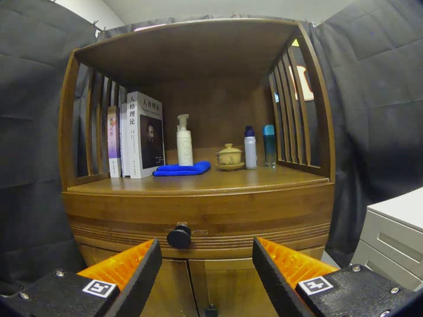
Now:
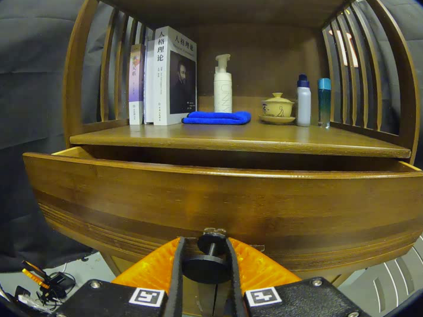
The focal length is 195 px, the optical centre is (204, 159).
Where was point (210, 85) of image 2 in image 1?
[174, 141]
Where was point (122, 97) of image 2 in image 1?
[103, 154]
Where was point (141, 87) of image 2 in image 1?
[118, 146]
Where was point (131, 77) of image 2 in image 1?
[109, 136]
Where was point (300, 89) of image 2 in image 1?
[246, 139]
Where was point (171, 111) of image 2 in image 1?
[144, 166]
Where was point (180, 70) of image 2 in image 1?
[149, 130]
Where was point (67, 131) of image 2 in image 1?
[64, 184]
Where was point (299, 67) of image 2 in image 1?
[248, 114]
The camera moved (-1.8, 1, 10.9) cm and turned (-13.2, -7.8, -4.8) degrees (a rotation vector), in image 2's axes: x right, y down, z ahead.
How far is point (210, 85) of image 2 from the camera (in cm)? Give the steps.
Same point in image 1: (174, 141)
Lens distortion: too large to triangulate
Depth ≈ 52.8 cm
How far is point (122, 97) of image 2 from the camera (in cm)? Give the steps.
Same point in image 1: (103, 154)
Lens distortion: too large to triangulate
Depth ≈ 40.6 cm
